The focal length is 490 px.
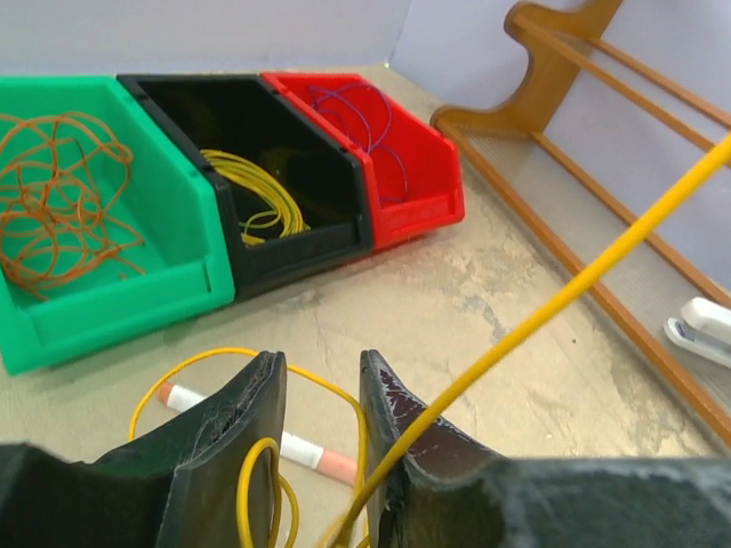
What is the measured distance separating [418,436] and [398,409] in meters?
0.01

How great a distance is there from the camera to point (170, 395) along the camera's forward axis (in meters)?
0.26

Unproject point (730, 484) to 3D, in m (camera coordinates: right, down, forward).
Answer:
(0.024, 0.014, 0.033)

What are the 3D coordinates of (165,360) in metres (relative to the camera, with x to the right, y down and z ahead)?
(-0.115, 0.049, 0.276)

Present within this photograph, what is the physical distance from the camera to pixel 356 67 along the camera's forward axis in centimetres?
75.9

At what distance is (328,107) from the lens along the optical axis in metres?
0.47

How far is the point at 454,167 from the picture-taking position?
0.44 metres

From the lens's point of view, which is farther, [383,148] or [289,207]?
[383,148]

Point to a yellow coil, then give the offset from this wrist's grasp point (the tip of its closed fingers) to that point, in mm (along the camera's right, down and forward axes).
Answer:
(257, 192), offset (-79, -96, 271)

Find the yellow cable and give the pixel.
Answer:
(633, 240)

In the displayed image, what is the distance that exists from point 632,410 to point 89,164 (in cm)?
44.1

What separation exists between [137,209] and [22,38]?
0.801 ft

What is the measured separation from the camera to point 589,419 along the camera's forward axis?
355 mm

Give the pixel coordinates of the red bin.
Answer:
(420,200)

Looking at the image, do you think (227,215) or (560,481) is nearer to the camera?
(560,481)

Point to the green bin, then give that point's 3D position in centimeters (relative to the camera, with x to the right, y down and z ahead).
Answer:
[152,285], at (-11.4, 0.6, 25.8)

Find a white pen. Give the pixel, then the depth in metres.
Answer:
(295, 449), 0.256 metres

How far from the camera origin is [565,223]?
0.56m

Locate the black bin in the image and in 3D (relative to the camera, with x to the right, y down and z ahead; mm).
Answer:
(312, 244), at (-37, -20, 334)

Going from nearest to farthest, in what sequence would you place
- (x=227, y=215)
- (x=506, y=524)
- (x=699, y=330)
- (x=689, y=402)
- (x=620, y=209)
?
1. (x=506, y=524)
2. (x=227, y=215)
3. (x=689, y=402)
4. (x=699, y=330)
5. (x=620, y=209)

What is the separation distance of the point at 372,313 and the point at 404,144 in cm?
18.9

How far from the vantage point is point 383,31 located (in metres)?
0.77

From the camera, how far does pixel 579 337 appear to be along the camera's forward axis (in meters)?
0.42
